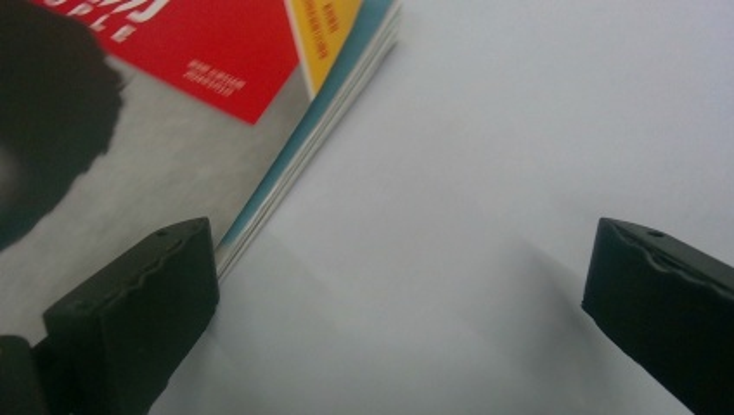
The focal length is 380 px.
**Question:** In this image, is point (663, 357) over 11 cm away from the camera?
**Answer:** No

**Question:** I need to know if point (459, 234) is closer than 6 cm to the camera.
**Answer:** No

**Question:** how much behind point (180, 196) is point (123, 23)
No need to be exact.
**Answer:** 2 cm

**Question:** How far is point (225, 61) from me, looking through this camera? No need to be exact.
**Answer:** 12 cm

